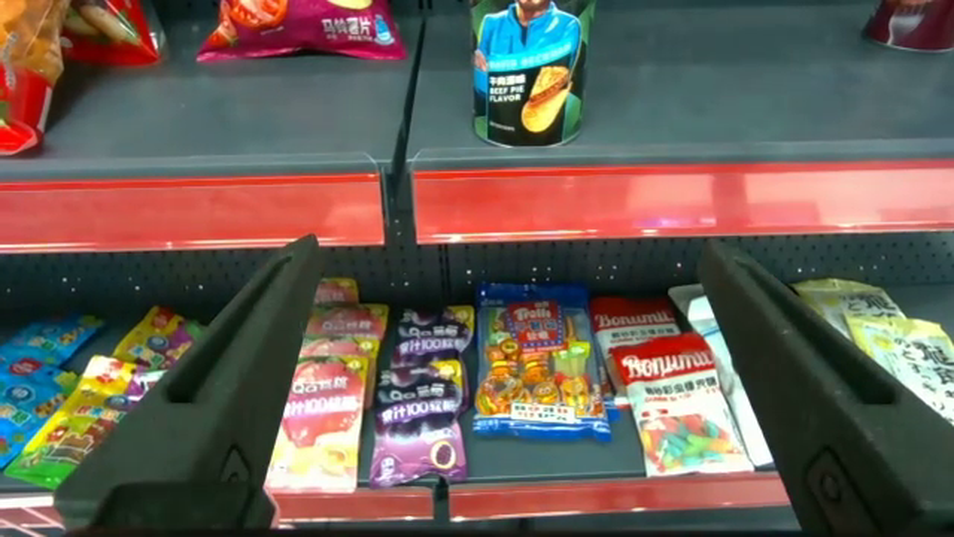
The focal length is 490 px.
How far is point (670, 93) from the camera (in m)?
0.333
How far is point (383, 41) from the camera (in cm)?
38.7
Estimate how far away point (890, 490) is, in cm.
6.8
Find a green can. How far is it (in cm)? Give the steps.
Position in the image: (532, 67)
Endpoints: (473, 73), (583, 73)
Size in pixels = 583 - 473 = 110 px
Real size ≈ 5.8 cm
Depth = focal length × real size / size in pixels = 490 × 5.8 / 110 = 25.8 cm
